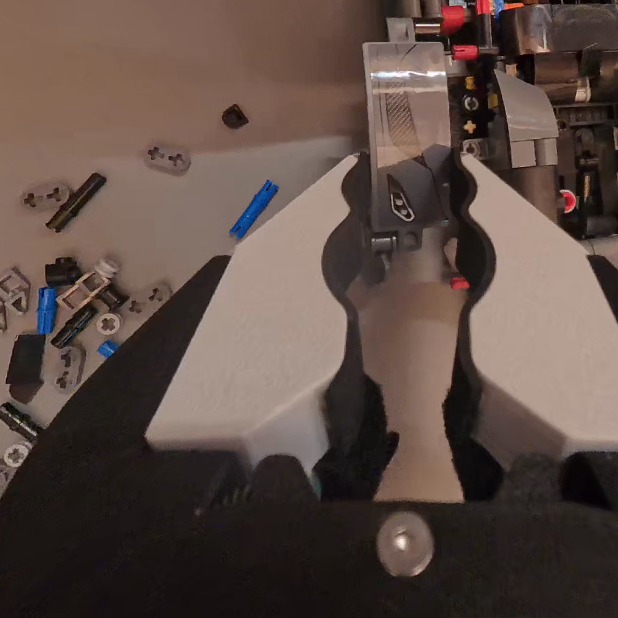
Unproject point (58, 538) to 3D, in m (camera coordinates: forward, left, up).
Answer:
(0.066, 0.025, -0.023)

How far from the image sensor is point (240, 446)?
0.232 ft

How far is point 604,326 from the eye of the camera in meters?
0.073

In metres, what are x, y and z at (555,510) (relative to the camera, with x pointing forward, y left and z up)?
(0.054, -0.027, -0.021)

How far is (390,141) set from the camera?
132 millimetres

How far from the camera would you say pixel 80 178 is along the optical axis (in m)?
0.190

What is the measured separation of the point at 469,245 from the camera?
0.327ft

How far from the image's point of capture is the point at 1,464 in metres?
0.204

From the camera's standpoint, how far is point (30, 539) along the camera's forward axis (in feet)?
0.219

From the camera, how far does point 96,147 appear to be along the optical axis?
0.617 feet

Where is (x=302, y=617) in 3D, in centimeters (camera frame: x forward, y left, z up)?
(5.2, -0.1, -2.7)

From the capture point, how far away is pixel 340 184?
0.111 meters
